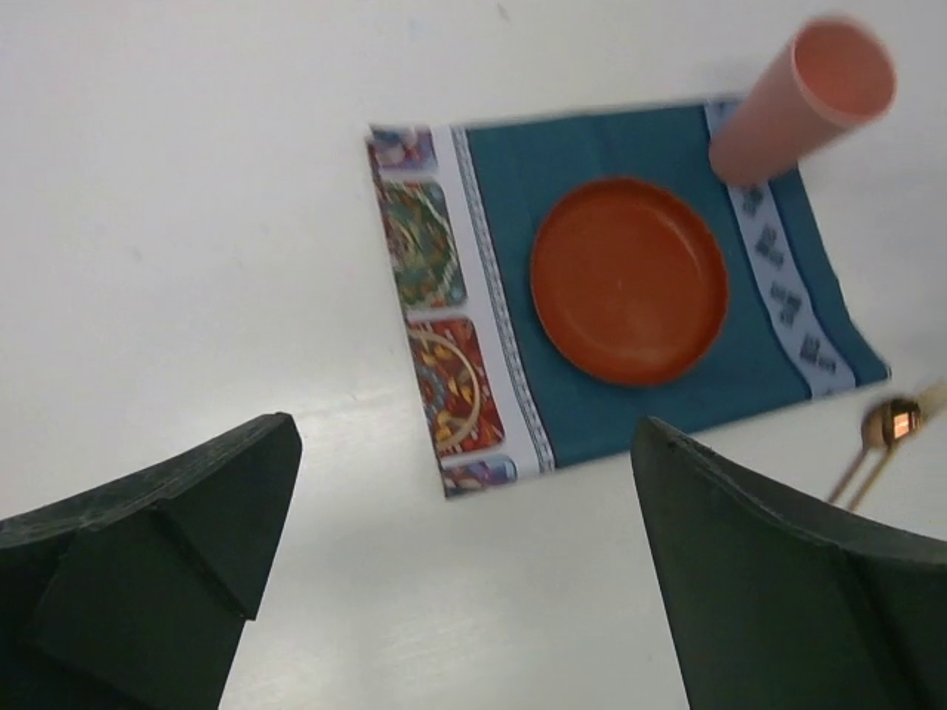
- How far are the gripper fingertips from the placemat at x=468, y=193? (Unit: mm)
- I estimate 356mm.
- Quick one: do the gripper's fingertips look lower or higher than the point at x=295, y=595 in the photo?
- In the photo, the gripper's fingertips appear higher than the point at x=295, y=595.
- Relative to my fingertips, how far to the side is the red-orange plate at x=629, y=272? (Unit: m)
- Close to 0.126m to the right.
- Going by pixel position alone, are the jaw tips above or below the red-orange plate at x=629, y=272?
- The jaw tips appear below the red-orange plate at x=629, y=272 in the photo.
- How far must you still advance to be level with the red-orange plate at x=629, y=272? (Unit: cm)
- 28.1cm along the approach axis.
